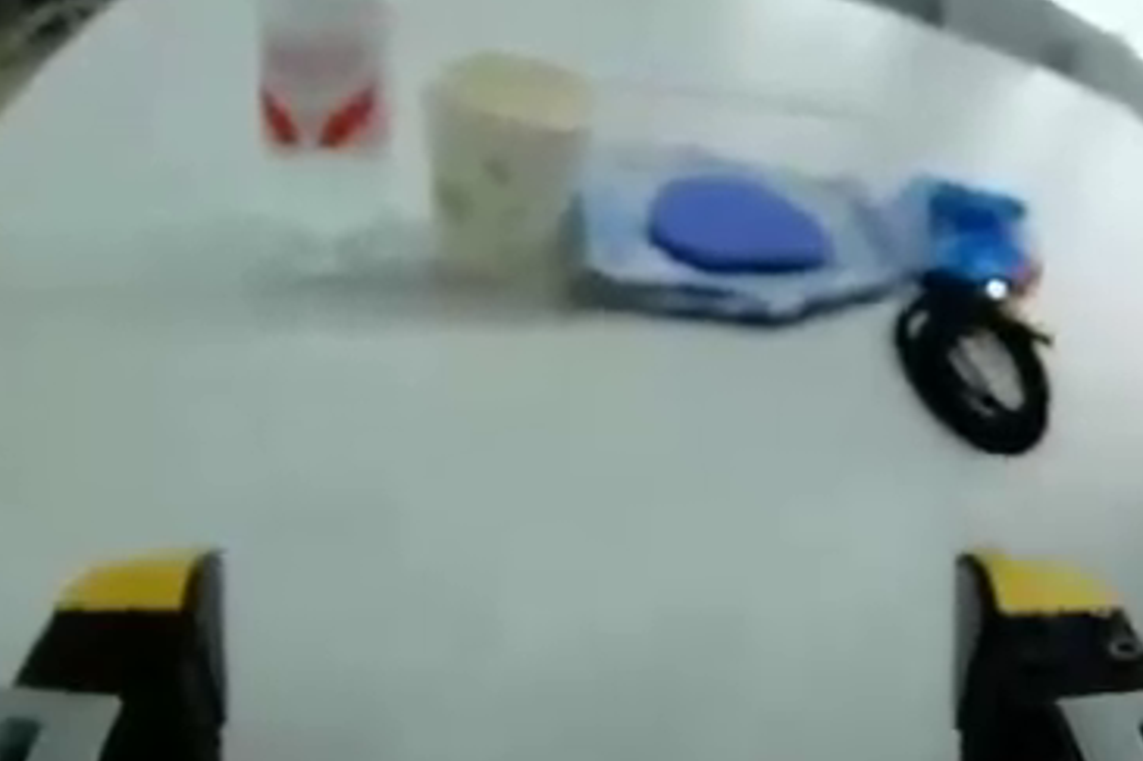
- Which direction, right or left as seen in the image, should the blue disc be nudged to get it closer to the paper cup?
1. left
2. right
- 1.
- Sweeping the paper cup farther from the blue disc: fingers go on which side of the paper cup, left or right, in the camera view?
1. right
2. left
- 1.
